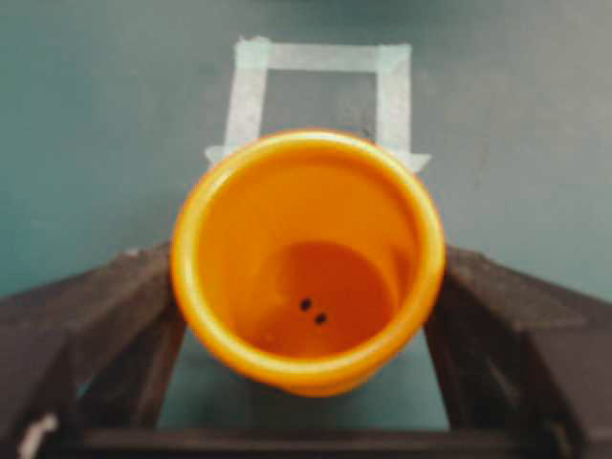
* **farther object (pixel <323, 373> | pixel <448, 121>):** pixel <448, 121>
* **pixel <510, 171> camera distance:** 20 cm
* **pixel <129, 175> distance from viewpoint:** 21 cm
